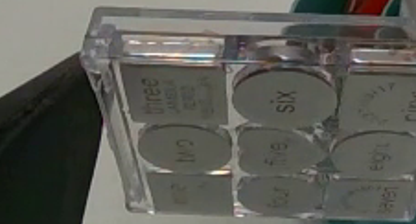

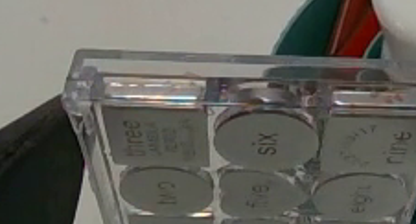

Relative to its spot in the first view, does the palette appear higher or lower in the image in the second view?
lower
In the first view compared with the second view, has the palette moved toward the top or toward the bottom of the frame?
toward the top
